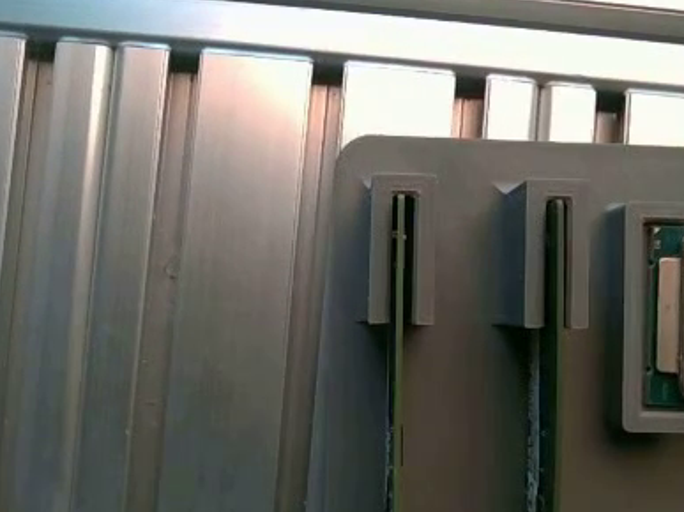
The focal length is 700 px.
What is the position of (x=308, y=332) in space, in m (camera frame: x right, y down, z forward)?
(-0.009, 0.021, 0.189)

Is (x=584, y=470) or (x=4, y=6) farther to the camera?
(x=4, y=6)

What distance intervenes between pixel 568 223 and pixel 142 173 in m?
0.114

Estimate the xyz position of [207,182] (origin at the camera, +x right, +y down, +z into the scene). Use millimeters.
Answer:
(-37, -20, 194)

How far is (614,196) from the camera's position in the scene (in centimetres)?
18.2

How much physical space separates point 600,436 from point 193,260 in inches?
4.63

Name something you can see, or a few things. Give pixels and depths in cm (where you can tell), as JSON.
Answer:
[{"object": "ram", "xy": [398, 375]}, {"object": "matte grey holder", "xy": [471, 444], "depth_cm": 17.7}]

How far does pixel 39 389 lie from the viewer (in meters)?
0.190

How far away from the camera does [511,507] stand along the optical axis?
175 millimetres

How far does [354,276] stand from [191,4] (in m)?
0.089

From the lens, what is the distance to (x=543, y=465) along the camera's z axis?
164 mm

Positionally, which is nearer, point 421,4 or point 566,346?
point 566,346

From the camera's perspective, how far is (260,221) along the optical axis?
192mm

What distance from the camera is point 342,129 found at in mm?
194

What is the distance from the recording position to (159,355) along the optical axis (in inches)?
7.48

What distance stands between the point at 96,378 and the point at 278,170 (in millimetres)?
75

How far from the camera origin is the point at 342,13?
19.7 centimetres
